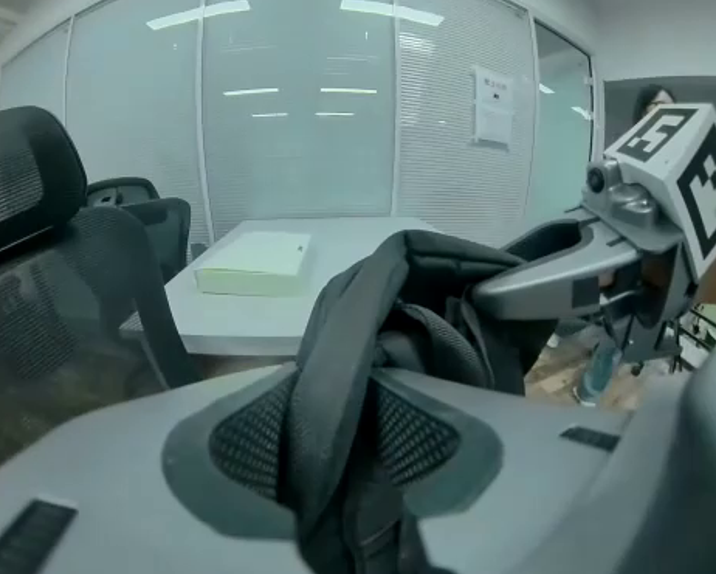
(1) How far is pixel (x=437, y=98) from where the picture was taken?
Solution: 105.4 cm
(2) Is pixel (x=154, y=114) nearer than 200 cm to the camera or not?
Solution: yes
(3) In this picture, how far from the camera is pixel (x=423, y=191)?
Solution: 130.3 cm
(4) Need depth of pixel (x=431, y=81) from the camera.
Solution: 100.1 cm
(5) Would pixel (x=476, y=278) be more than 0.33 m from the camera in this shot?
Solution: no
